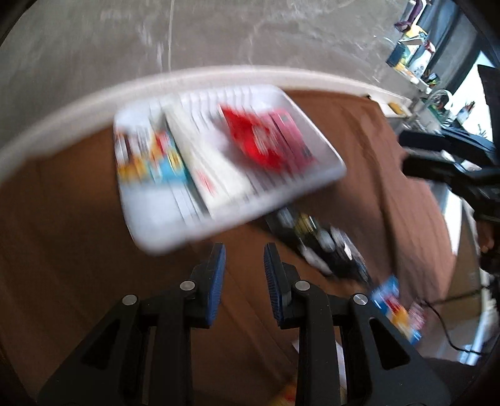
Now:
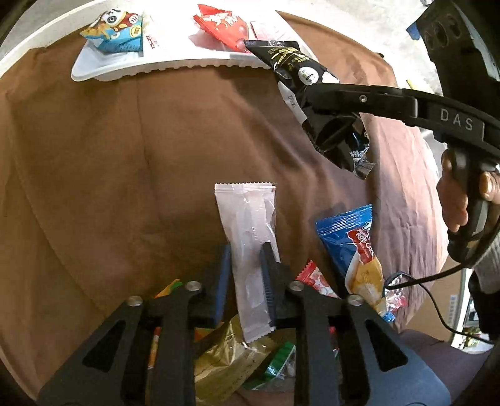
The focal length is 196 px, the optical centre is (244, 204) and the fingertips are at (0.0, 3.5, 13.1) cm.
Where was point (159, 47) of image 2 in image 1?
[217, 193]
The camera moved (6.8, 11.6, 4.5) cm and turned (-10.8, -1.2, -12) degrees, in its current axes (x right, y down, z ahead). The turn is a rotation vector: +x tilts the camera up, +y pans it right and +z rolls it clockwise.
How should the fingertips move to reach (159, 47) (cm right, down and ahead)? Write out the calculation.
Same point in image 1: (217, 193)
Lens distortion: too large to triangulate
Estimated depth ≈ 15.8 cm
Right of the camera ≈ -10.1 cm
Down from the camera ≈ -18.5 cm
From the fingertips = (right, down, depth) − fingertips = (-10.1, -18.5, 15.8) − (0.0, 3.5, 13.1) = (-10.1, -22.0, 2.7) cm
If I closed now, would that point be between the fingertips? no
